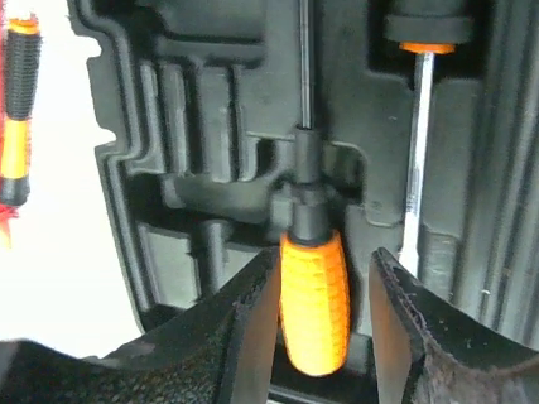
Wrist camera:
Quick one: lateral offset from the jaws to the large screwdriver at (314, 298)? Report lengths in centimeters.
left by 0.4
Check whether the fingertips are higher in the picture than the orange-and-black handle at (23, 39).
no
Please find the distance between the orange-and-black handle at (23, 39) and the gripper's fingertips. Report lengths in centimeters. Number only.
16.4
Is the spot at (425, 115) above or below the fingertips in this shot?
above
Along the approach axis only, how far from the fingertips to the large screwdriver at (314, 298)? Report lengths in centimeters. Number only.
0.6
